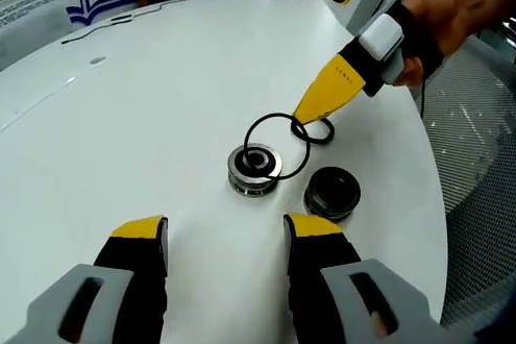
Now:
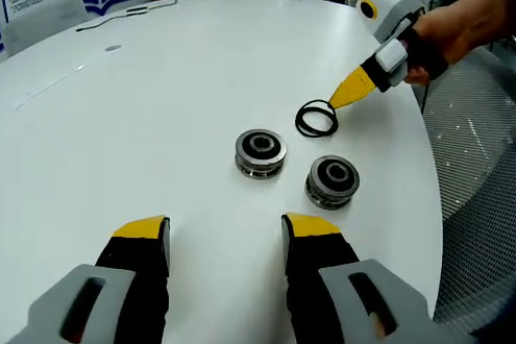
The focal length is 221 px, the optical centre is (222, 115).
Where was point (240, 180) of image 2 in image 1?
[235, 197]
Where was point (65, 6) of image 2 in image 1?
[50, 18]
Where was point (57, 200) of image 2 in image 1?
[50, 228]
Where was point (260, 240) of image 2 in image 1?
[259, 262]
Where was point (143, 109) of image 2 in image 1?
[130, 126]
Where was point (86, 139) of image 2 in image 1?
[73, 161]
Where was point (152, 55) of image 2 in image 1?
[138, 66]
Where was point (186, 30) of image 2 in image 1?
[171, 37]
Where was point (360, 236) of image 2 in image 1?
[363, 248]
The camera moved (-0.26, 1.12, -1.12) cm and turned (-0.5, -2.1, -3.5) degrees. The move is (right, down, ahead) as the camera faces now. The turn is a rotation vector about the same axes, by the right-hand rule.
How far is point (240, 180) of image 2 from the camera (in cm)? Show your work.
In image 1: (235, 197)
Lens distortion: too large to triangulate
Depth by eye ≈ 17.0 cm
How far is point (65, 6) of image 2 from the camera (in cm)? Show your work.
In image 1: (50, 18)
Lens distortion: too large to triangulate
Depth by eye ≈ 73.3 cm
